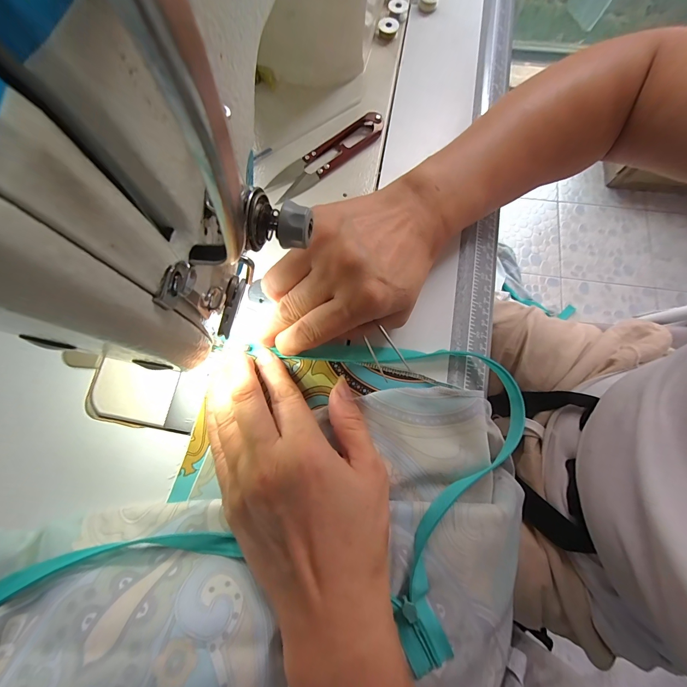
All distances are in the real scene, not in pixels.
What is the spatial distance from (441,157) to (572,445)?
342 mm

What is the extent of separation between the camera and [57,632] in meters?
0.153

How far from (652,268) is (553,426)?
3.722 ft

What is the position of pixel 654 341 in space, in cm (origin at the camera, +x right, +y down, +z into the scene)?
(37.5, -0.2, 38.0)

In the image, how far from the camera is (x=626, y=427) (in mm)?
283

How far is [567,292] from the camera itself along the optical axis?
41.36 inches

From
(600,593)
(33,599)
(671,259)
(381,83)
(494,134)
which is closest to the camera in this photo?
(33,599)

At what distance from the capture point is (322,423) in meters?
0.217

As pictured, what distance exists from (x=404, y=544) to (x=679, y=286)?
4.772 feet

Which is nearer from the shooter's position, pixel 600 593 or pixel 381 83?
pixel 381 83

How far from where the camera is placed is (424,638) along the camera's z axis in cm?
18.3

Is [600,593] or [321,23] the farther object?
[600,593]

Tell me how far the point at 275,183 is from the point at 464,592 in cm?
32.5

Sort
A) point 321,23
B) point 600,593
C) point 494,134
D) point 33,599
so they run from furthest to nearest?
point 600,593 → point 321,23 → point 494,134 → point 33,599

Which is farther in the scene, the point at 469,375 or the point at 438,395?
the point at 469,375

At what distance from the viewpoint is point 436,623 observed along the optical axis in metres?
0.188

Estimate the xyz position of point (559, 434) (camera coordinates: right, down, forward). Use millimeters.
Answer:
(254, 108, 372)

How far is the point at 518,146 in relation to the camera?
0.734ft

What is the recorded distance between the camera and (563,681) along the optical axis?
60.4 centimetres

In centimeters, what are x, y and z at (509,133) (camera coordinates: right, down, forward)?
(11.8, -14.9, 22.2)

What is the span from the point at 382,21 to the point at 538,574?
593 millimetres

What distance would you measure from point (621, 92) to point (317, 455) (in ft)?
1.098

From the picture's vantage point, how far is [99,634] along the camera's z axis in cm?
15.3
